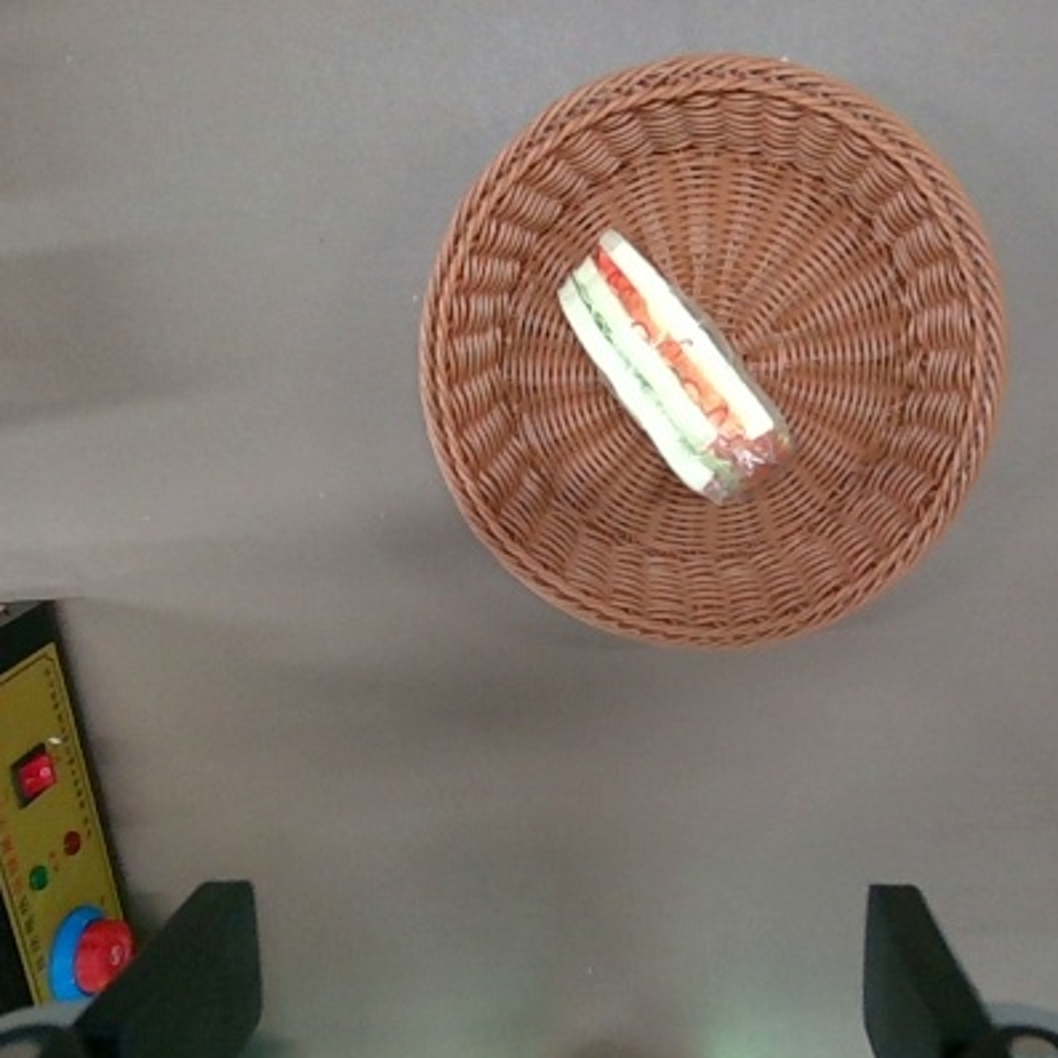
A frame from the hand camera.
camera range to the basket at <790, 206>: 53.4 centimetres
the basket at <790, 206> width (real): 28.9 centimetres
